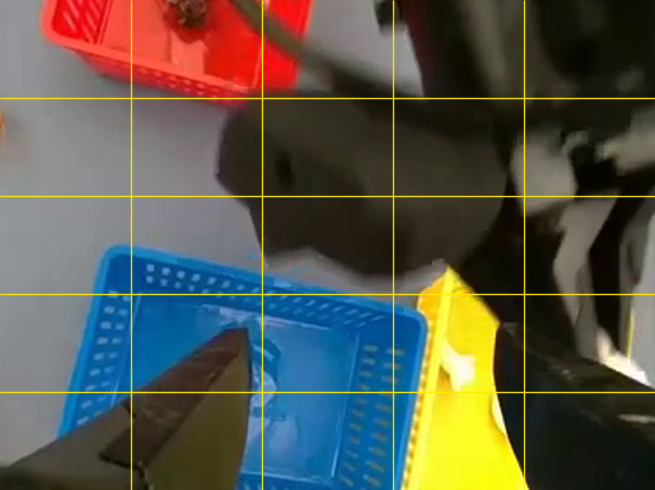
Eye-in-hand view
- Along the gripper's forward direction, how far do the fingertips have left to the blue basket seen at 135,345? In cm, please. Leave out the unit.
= 16.3
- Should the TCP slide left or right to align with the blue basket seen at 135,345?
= left
